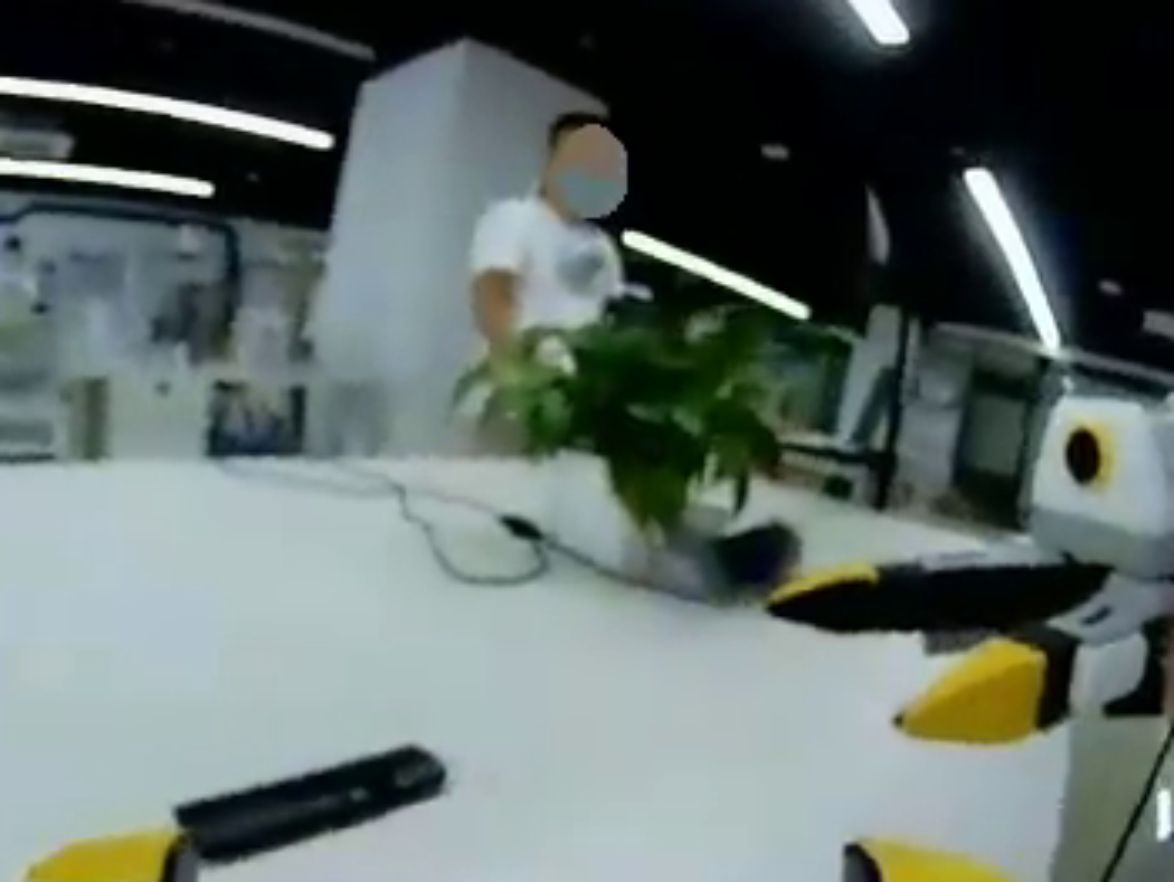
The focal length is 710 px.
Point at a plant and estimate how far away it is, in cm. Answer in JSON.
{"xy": [662, 397], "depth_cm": 73.5}
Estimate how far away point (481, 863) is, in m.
0.309
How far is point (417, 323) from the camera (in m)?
2.948
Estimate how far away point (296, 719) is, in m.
0.407
